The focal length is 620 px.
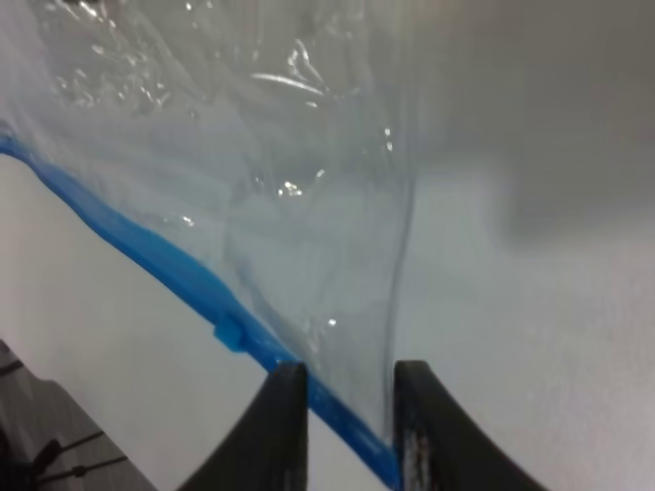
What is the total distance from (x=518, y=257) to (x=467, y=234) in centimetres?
1.3

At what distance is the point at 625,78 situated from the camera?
0.11 metres

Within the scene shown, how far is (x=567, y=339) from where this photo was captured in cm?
13.9

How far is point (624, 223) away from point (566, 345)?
32mm

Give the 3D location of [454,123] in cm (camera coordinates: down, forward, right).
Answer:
(-2.7, 13.8, 2.8)

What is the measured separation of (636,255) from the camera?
4.84 inches

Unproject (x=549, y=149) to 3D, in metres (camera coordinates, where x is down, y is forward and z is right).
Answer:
(-0.019, 0.126, 0.044)

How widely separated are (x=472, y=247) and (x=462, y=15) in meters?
0.05

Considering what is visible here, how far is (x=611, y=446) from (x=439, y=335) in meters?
0.05

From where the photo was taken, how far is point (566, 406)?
144 millimetres

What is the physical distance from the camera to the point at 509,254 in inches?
5.53

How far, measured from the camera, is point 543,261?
136 millimetres

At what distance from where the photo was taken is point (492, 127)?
13.2 centimetres

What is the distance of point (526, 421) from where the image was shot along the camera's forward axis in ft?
0.50

